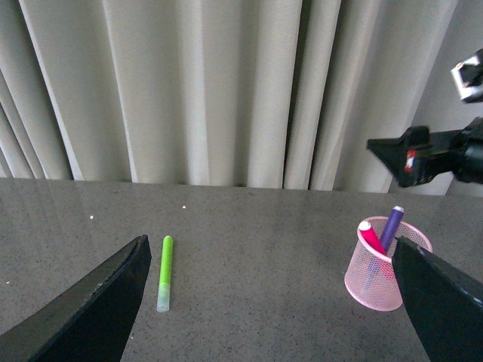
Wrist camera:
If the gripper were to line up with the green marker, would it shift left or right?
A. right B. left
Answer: B. left
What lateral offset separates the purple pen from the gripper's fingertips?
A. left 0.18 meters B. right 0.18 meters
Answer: B. right 0.18 meters
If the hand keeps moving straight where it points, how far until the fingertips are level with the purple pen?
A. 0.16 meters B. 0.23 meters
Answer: B. 0.23 meters
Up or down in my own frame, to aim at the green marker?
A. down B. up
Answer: A. down
